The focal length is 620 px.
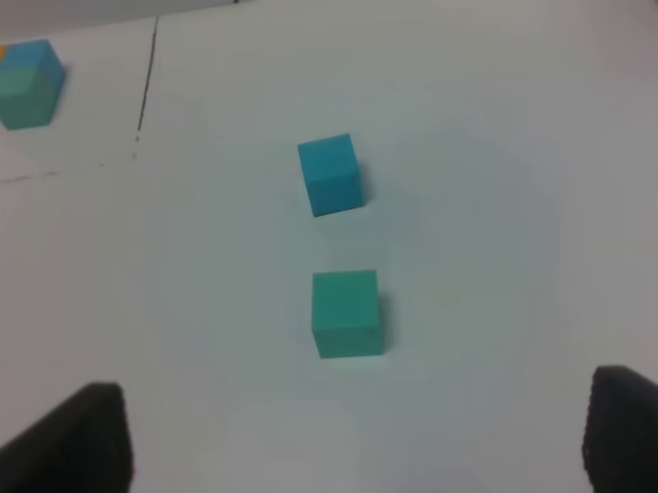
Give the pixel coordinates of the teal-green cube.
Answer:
[349, 313]

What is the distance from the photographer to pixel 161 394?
1.312ft

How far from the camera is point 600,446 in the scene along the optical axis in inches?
4.47

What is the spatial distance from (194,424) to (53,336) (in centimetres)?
13.1

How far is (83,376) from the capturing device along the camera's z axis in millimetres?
415

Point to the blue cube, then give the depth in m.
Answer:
[329,173], 0.441 m

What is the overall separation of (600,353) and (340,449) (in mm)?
168

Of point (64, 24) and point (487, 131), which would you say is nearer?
point (487, 131)

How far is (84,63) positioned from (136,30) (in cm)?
6.8

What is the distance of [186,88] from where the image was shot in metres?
0.597

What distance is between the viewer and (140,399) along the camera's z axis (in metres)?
0.400

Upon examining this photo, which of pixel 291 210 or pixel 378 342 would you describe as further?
pixel 291 210

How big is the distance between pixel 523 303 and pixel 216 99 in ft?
1.117

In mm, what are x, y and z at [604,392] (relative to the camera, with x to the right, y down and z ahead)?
(50, 25, 112)

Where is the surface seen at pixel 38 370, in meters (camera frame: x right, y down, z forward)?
(-0.195, 0.081, 0.423)

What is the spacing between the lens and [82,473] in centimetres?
9.9

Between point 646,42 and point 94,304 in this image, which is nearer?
point 94,304

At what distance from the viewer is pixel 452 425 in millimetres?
363

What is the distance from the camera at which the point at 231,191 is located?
505mm
